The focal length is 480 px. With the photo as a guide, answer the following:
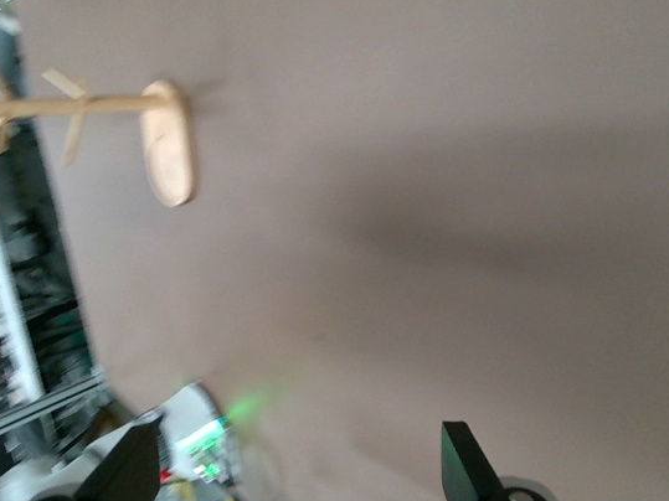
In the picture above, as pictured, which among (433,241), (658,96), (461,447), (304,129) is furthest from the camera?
(304,129)

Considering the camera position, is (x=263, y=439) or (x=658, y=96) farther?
(x=263, y=439)

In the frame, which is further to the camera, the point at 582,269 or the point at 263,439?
the point at 263,439

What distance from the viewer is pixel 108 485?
11.5 cm

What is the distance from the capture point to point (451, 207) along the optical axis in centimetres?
52.3

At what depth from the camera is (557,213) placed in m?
0.447

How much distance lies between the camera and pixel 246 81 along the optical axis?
0.703 metres

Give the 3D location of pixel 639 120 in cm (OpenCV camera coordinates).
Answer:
(24.5, -10.4, 38.4)

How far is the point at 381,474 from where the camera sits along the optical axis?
2.365 ft

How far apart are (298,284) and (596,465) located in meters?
0.445

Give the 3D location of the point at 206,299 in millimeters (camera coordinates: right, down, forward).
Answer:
(-255, 98, 954)

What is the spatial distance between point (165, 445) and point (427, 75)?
88.8 cm

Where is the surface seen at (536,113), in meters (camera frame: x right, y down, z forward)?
(0.184, -0.125, 0.437)

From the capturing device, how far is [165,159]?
2.941 feet

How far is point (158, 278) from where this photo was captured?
1086 millimetres

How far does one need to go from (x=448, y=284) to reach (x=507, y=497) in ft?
1.496

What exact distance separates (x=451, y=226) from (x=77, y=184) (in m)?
1.131

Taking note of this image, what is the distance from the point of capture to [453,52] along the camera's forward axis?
47.7cm

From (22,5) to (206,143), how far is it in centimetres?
85.2

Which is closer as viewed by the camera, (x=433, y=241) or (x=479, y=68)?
(x=479, y=68)

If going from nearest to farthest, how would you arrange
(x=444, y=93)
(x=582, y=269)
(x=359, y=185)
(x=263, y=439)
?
(x=582, y=269) → (x=444, y=93) → (x=359, y=185) → (x=263, y=439)

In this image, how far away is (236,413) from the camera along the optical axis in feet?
3.269

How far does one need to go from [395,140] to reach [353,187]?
9.0cm
